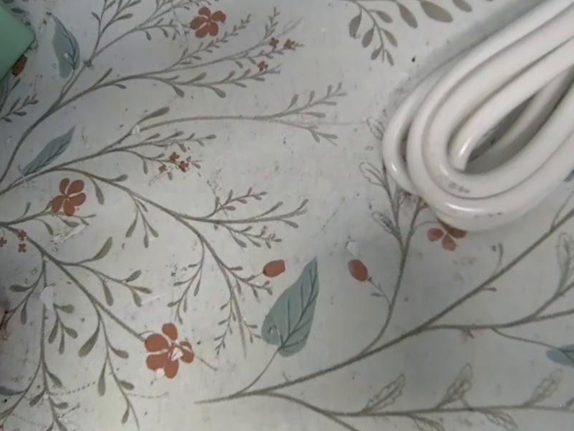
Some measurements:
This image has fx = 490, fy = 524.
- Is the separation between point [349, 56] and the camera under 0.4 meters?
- Yes.
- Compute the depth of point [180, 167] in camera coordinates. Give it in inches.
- 7.9 inches.
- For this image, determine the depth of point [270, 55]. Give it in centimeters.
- 20.0 centimeters.
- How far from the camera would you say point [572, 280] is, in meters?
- 0.156 meters.
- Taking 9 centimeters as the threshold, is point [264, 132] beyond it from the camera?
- Yes.
